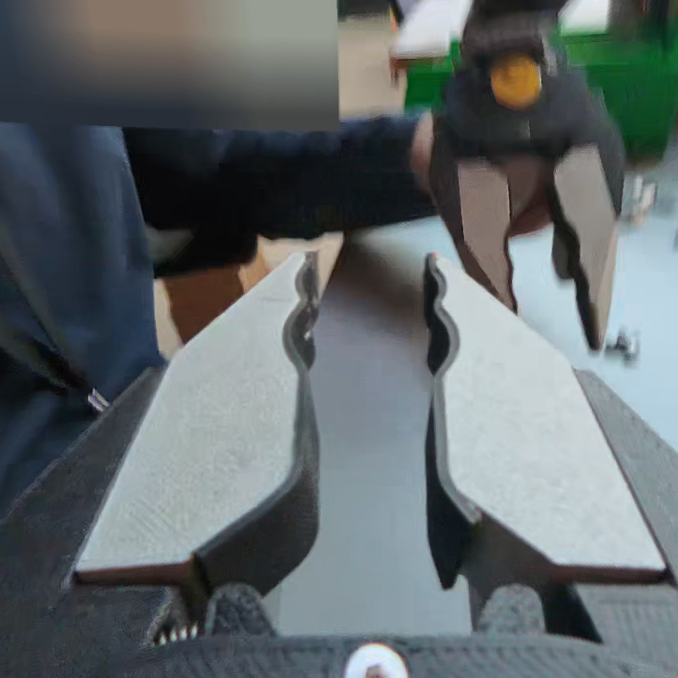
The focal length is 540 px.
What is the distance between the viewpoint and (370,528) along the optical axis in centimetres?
24.3

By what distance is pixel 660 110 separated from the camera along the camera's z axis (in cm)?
50.3

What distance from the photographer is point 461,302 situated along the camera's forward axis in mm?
111

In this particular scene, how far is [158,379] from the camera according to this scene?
9.4 centimetres

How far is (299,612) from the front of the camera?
21.9cm

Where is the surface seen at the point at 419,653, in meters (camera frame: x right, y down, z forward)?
(0.008, 0.030, 0.053)

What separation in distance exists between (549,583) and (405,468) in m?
0.207

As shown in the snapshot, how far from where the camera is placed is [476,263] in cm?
25.6

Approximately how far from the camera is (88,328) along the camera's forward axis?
1.048 feet

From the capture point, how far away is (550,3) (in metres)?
0.217

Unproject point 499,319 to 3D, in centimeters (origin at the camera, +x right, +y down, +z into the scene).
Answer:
(3.3, -0.4, 10.6)

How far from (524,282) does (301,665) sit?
1.202 ft

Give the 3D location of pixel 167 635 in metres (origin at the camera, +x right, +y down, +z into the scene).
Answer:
(-0.019, 0.033, 0.063)

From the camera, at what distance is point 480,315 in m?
0.107
